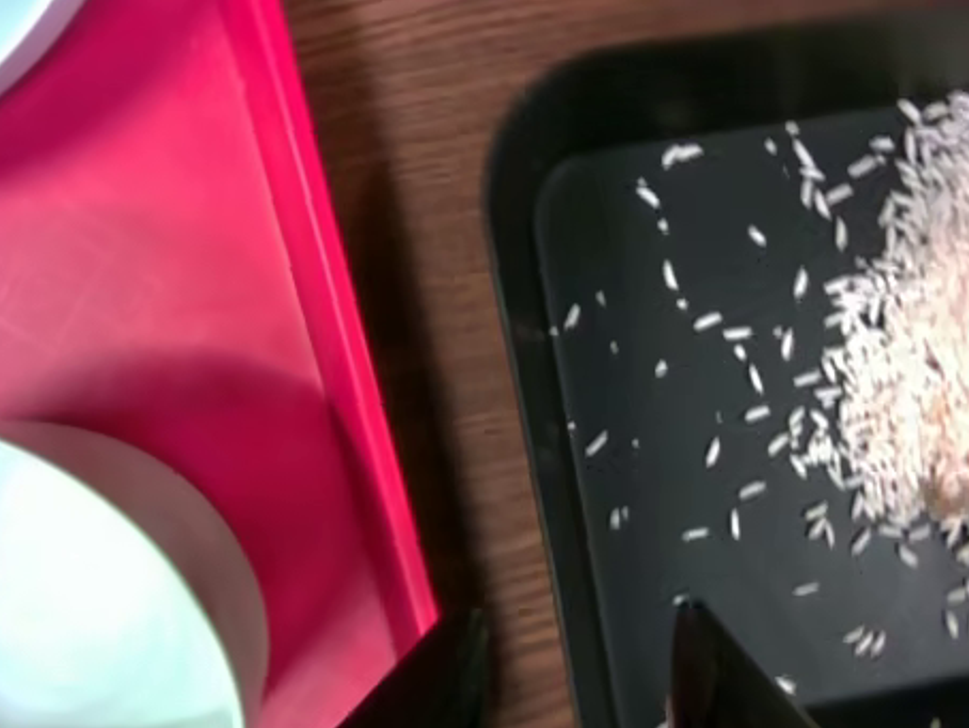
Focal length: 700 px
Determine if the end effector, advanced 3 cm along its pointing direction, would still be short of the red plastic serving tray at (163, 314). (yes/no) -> Yes
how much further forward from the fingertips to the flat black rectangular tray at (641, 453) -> 8 cm
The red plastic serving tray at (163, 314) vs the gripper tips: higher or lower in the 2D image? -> Higher
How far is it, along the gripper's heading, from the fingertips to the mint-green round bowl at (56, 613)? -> 5 cm
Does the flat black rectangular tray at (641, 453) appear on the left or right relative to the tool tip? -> Right
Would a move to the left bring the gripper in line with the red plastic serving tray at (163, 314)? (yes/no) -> Yes
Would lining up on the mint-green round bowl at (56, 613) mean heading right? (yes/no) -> No
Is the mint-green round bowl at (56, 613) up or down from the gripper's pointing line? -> Down
